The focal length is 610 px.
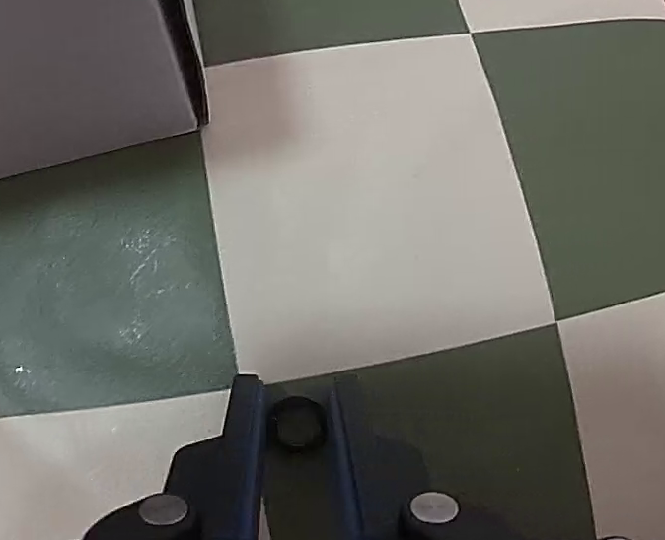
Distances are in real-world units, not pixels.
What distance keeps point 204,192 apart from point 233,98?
0.03 meters

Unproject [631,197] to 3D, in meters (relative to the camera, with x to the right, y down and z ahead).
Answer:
(0.077, -0.018, 0.141)

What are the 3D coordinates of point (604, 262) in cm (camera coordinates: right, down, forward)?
(6.6, -0.1, 13.7)

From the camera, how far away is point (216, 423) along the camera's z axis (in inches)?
4.90

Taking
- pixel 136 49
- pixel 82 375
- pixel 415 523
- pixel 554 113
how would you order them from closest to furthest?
pixel 415 523 → pixel 136 49 → pixel 82 375 → pixel 554 113

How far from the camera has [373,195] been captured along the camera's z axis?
0.449 ft

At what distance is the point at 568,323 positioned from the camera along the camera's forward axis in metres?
0.13

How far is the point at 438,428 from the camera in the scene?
0.13m

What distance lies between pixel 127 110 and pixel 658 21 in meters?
0.15

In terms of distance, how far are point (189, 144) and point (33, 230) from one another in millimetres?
43

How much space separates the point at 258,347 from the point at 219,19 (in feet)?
0.28

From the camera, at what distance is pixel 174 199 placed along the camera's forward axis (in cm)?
13.4

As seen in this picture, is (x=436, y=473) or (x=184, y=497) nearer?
(x=184, y=497)

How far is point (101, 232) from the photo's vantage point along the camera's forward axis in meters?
0.13

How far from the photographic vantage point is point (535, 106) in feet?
0.47

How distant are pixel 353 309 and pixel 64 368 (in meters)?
0.07

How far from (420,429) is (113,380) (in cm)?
6.7

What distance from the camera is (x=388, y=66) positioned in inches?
5.68

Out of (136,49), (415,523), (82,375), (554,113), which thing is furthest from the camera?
(554,113)

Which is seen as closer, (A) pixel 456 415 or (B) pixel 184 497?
(B) pixel 184 497

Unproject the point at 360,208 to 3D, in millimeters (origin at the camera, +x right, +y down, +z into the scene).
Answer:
(6, -14, 136)

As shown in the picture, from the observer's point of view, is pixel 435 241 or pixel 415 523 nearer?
pixel 415 523

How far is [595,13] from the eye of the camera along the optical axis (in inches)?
6.02
